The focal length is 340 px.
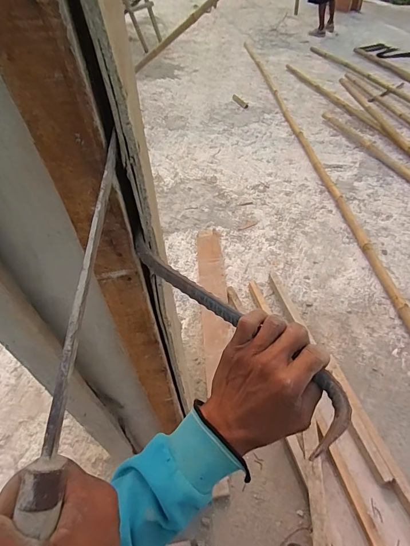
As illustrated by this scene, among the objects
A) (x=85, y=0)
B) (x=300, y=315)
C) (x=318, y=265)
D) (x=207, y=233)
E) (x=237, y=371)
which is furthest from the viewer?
(x=207, y=233)

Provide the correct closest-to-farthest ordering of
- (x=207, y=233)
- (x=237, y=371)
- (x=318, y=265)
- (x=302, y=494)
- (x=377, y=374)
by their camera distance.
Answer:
(x=237, y=371)
(x=302, y=494)
(x=377, y=374)
(x=318, y=265)
(x=207, y=233)

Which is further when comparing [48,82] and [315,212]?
[315,212]

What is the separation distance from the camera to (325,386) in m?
0.329

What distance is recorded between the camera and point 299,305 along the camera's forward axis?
1.895 meters

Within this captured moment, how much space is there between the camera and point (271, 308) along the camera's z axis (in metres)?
1.903

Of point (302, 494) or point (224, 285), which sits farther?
point (224, 285)

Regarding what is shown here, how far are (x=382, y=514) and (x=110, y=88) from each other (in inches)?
60.26

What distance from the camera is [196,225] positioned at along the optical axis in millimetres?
2430

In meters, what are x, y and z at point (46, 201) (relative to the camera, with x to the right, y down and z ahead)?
(-0.170, -0.076, 0.368)

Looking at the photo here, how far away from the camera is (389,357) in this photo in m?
1.657

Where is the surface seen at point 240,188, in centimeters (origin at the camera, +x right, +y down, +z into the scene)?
(28.2, -67.6, 275.4)

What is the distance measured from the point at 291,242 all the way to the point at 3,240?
6.678 ft

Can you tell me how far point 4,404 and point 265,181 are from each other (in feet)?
7.608

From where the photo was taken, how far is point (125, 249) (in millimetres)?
376

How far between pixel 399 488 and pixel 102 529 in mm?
1434

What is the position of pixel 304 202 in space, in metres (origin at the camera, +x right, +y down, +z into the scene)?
(0.741, -0.520, 2.550)

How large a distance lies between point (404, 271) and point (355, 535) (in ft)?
4.689

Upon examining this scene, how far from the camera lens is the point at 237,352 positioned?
0.329 meters

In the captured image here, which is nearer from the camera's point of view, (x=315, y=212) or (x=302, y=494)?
(x=302, y=494)

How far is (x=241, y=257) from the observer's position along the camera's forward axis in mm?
2164

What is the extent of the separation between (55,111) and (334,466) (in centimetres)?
149.4

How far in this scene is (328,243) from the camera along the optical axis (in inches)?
88.02
